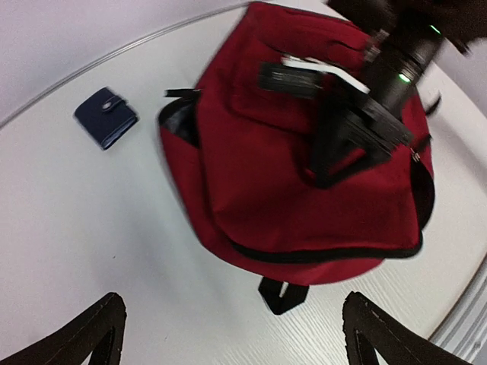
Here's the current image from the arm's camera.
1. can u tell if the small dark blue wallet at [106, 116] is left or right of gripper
left
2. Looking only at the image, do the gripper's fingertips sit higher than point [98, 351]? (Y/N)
Y
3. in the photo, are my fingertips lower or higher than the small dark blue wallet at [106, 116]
lower
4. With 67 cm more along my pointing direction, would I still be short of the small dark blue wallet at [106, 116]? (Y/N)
N
